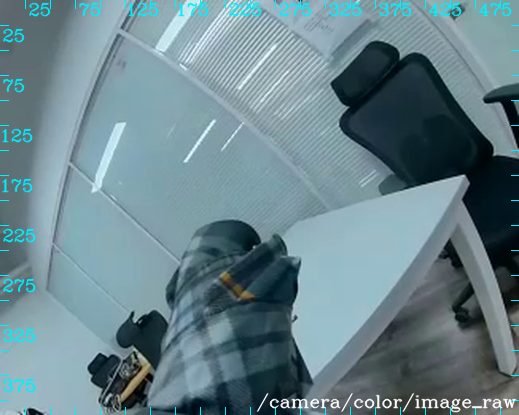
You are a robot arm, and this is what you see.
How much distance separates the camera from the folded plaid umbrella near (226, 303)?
0.09 m
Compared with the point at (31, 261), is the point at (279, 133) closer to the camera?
yes
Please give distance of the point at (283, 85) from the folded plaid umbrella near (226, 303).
1.35 m
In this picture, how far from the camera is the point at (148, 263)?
1.76 m
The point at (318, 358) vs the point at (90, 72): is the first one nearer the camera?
yes
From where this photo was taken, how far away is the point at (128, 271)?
1.83 m
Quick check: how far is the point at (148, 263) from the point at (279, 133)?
1.35 m
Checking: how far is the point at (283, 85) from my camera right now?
1.26 m
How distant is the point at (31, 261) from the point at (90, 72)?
2.33 m
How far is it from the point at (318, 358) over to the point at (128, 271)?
1.95 m
